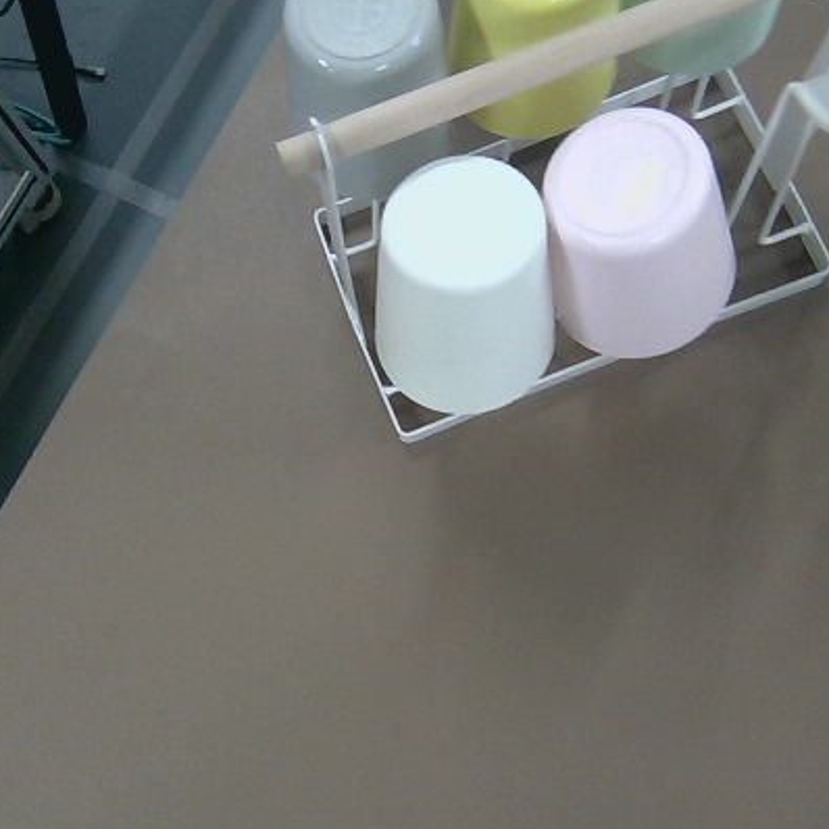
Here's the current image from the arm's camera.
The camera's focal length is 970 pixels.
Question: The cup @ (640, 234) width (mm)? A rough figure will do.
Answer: ~64 mm

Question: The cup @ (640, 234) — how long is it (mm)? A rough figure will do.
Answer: ~91 mm

